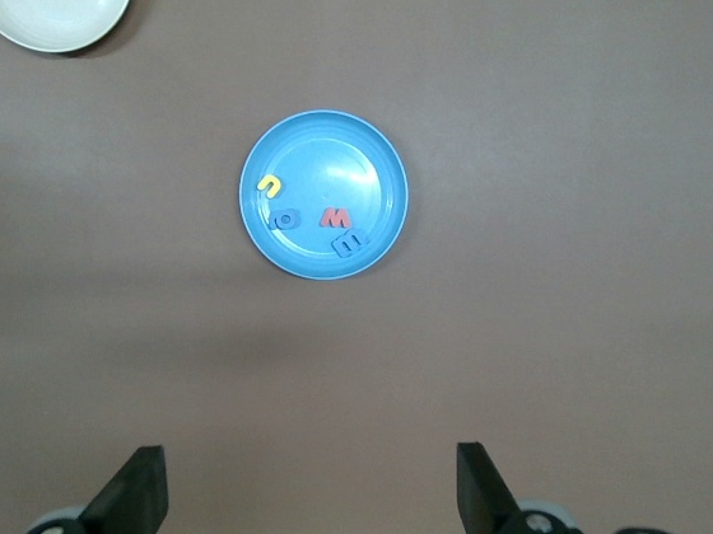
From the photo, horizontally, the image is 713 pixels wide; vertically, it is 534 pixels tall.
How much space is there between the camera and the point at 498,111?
592 mm

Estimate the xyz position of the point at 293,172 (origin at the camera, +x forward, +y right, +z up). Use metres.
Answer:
(0.593, -0.076, 0.114)

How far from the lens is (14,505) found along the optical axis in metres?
0.656

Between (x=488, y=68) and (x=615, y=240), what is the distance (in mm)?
263

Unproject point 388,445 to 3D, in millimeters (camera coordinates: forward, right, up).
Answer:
(646, 43, -235)

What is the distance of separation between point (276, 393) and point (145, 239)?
0.842ft

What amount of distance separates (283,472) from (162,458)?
54.9cm

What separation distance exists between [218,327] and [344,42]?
1.249 feet

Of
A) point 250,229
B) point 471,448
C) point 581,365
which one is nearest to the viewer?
point 471,448

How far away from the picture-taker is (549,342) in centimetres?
62.9

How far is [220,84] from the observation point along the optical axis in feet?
1.919

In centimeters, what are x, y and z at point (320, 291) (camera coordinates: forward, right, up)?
(61.8, -4.6, -3.1)

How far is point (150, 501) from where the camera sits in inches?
5.31

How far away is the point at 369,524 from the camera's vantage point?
661 millimetres

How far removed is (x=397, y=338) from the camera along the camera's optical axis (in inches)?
24.68

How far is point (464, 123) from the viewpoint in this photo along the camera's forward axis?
0.594 metres

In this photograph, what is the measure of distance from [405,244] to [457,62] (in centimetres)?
22.4

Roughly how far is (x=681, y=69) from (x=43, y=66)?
759 mm

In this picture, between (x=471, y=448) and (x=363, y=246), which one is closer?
(x=471, y=448)

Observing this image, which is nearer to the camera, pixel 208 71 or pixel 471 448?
pixel 471 448

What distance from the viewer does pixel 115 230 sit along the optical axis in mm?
607

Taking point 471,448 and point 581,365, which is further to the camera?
point 581,365

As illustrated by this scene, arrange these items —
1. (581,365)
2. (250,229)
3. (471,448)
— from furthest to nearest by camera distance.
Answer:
1. (581,365)
2. (250,229)
3. (471,448)
